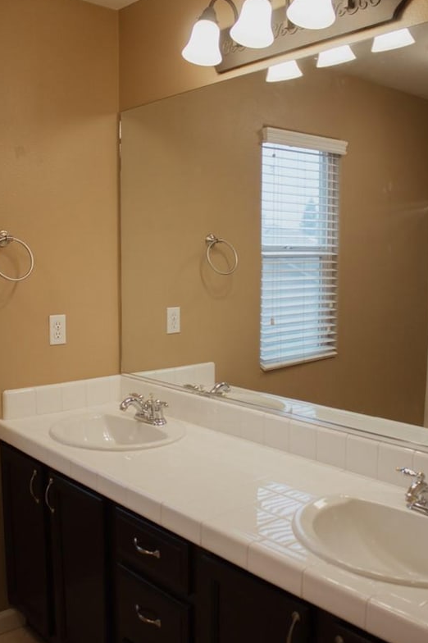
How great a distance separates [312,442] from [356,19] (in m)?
1.24

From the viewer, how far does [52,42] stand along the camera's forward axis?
8.34ft

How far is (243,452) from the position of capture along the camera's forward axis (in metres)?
2.12

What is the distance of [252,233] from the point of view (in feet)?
7.46

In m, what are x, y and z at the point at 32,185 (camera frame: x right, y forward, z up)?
(-0.70, 2.53, 0.52)

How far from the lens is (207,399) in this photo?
2.42 m

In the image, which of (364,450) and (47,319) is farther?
(47,319)

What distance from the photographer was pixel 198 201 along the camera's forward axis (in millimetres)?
2520

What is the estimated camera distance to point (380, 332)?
1.87m

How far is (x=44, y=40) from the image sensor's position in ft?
8.27

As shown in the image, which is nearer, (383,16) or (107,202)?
(383,16)

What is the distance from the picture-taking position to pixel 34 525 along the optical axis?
7.70ft

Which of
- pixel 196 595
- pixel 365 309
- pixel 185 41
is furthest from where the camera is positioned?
pixel 185 41

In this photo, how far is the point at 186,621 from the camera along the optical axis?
1642mm

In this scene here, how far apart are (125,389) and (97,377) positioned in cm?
14

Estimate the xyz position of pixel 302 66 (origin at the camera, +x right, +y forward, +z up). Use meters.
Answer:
(0.27, 2.04, 0.79)

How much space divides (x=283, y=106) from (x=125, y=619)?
5.44 ft

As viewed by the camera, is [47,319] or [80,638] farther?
[47,319]

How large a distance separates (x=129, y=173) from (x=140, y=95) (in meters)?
0.31

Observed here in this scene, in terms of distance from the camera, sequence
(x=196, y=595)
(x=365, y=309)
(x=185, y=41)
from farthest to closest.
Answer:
(x=185, y=41), (x=365, y=309), (x=196, y=595)

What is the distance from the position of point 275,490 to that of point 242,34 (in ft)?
4.60

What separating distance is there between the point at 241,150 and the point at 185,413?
3.30ft

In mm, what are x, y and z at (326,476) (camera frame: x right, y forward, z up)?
(326, 1870, -447)
